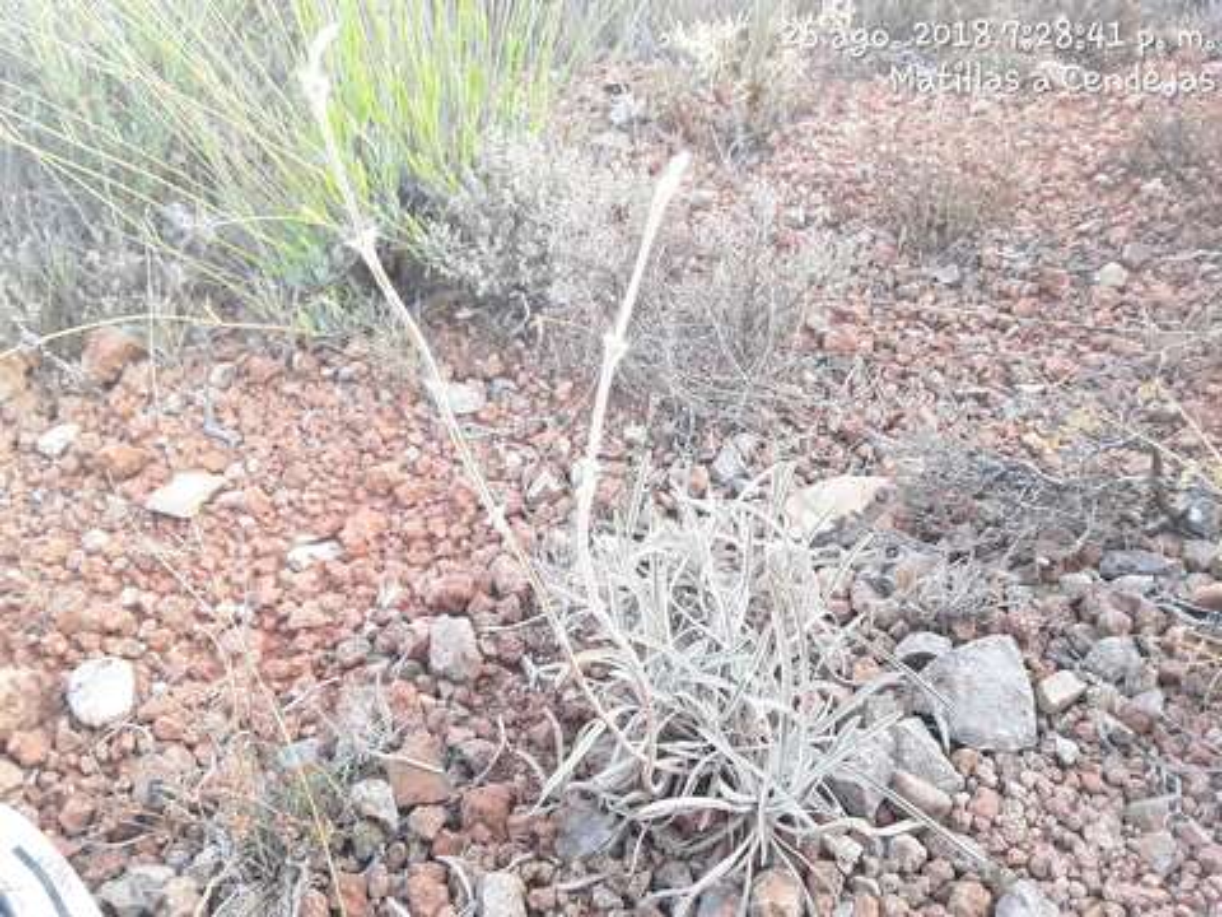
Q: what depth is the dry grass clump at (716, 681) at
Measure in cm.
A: 84 cm from the camera.
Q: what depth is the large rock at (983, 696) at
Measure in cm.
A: 91 cm from the camera.
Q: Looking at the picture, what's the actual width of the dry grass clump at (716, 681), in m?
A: I'd put it at 0.19 m.
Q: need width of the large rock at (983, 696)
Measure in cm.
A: I'd estimate 5 cm.
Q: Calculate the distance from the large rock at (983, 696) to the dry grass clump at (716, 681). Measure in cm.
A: About 16 cm apart.
